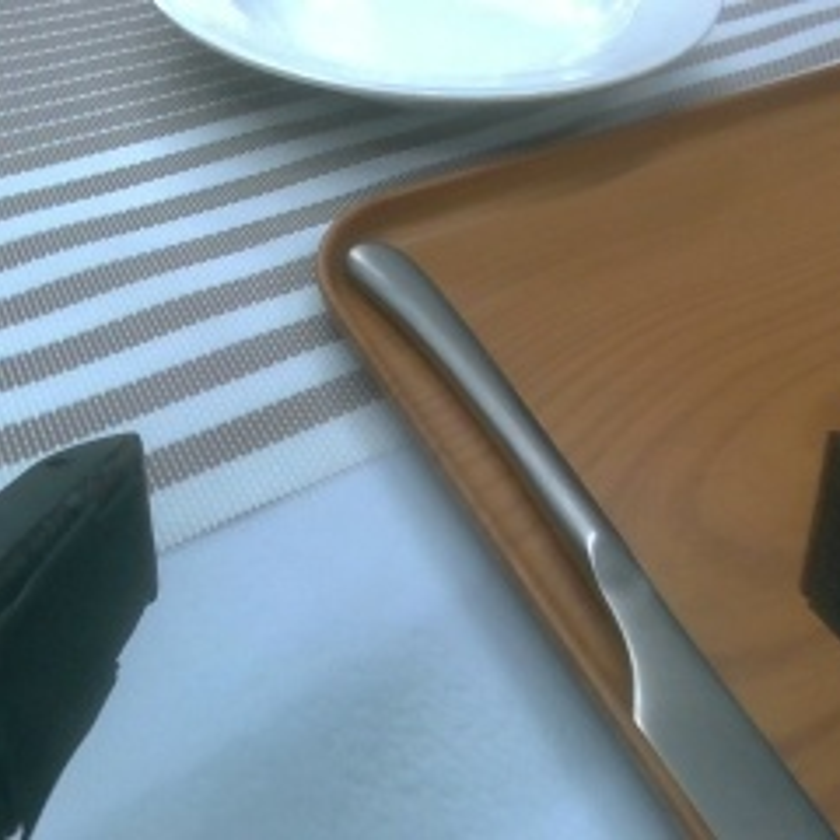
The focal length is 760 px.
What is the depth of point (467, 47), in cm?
29.0
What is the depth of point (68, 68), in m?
0.279
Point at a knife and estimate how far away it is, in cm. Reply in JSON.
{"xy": [733, 778], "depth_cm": 13.4}
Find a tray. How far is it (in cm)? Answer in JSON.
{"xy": [827, 253], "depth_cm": 22.9}
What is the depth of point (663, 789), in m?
0.131
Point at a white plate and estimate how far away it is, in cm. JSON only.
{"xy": [425, 50], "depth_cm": 28.8}
